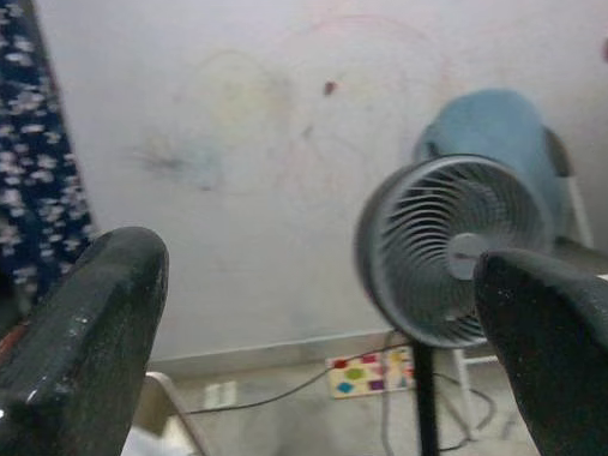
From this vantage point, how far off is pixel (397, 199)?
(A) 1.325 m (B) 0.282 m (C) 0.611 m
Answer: C
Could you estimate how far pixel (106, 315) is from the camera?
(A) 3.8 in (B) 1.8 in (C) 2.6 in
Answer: C
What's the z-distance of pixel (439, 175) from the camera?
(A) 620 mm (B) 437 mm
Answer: A
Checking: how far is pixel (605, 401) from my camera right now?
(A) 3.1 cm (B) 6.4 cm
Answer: B
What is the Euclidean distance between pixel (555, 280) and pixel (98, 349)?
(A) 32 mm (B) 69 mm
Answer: B
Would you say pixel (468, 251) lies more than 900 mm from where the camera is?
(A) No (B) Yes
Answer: A
